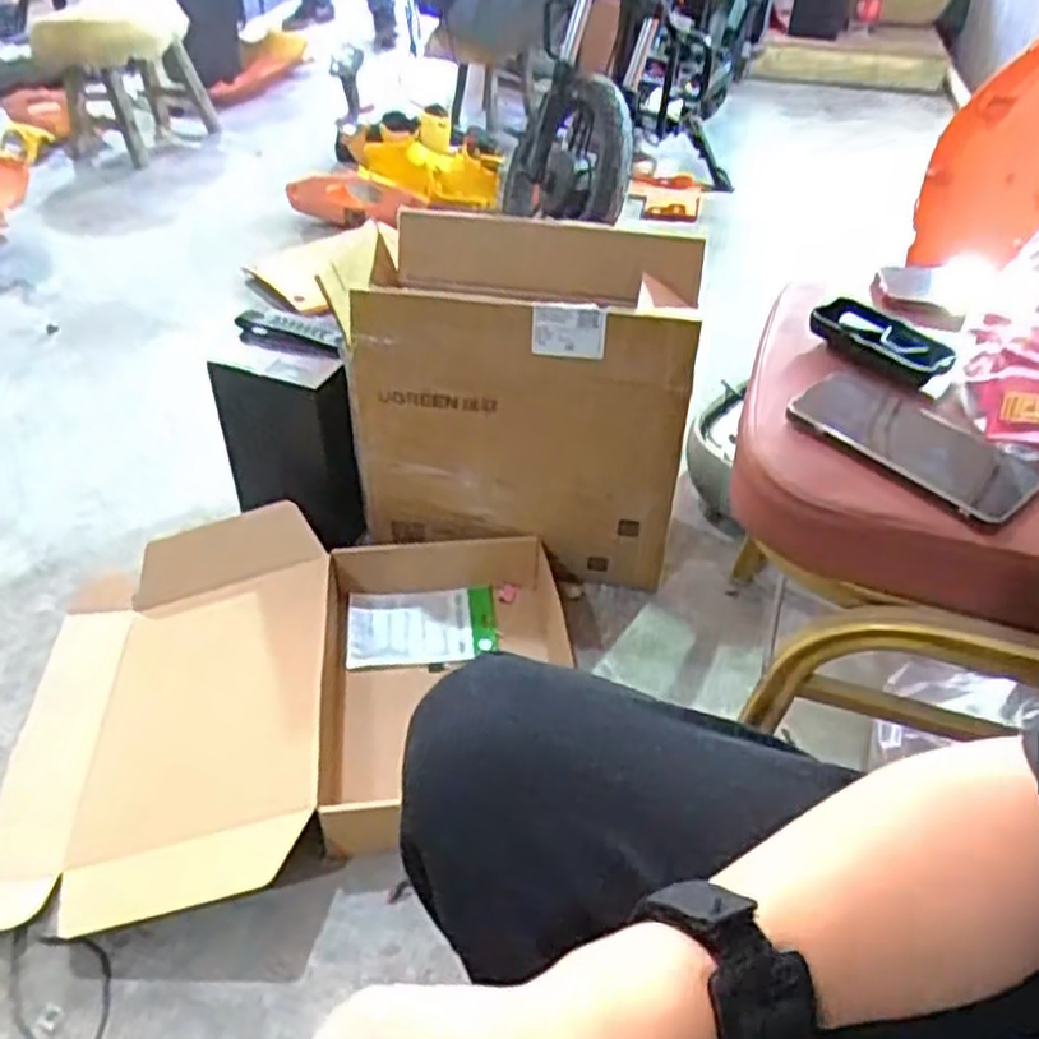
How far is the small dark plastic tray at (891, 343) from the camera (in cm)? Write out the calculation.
Edges: (812, 311), (947, 373)
Physical size ≈ 12.0 cm
Apparent size = √((947 - 812)² + (373 - 311)²) = 149 px
Focal length ≈ 910 px
Distance = focal length × physical size / apparent size = 910 × 12.0 / 149 = 73.3 cm
